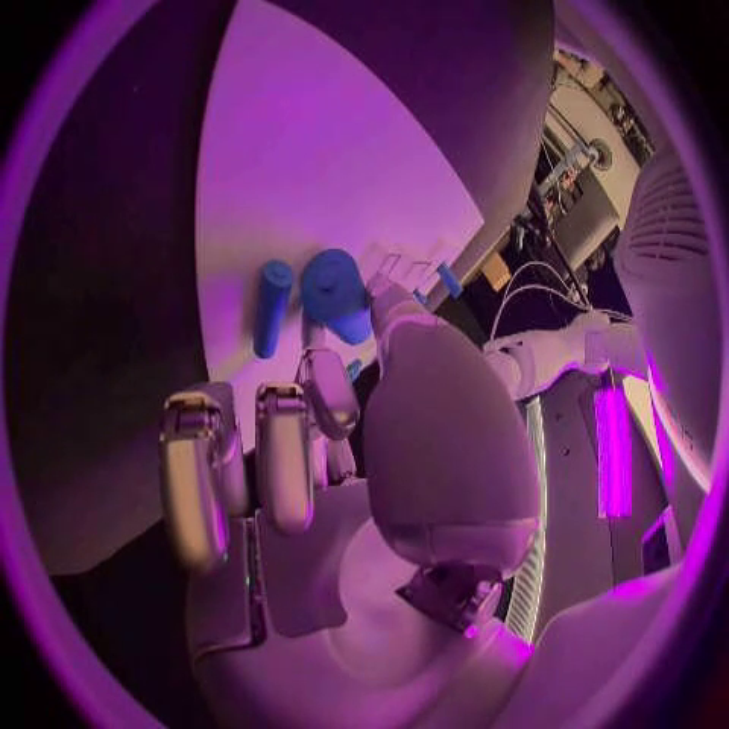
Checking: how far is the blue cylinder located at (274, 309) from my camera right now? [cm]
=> About 9.1 cm.
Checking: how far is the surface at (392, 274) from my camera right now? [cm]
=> About 15.7 cm.
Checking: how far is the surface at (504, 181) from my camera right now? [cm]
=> About 21.4 cm.
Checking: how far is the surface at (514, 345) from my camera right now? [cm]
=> About 35.8 cm.
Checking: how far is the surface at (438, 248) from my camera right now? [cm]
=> About 23.1 cm.
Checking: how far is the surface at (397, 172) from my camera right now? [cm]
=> About 9.6 cm.
